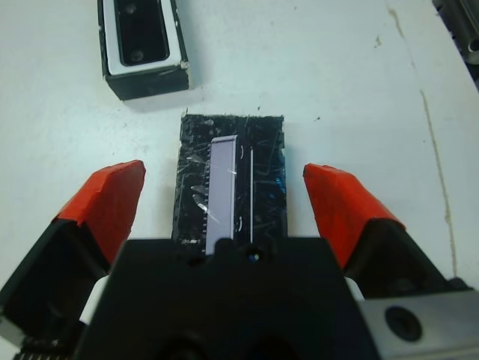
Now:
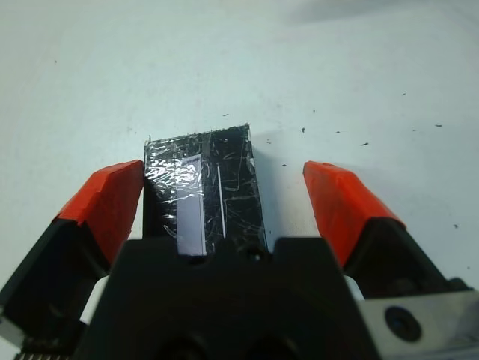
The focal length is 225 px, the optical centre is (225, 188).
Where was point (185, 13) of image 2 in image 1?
out of view
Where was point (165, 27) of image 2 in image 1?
out of view
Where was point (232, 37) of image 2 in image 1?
out of view
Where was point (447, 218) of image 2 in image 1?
[281, 15]
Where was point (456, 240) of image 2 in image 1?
[286, 25]
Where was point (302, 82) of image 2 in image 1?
out of view
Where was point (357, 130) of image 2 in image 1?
out of view
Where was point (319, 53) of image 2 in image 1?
out of view
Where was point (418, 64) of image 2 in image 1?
out of view
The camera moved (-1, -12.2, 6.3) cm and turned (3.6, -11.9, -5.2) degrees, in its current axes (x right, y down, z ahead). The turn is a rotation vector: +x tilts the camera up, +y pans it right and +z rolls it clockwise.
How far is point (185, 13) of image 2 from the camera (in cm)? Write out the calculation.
Same point in image 1: out of view, so can't triangulate
Depth by eye: about 16.5 cm
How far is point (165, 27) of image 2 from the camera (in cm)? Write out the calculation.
Same point in image 1: out of view, so can't triangulate
Depth by eye: about 16.7 cm
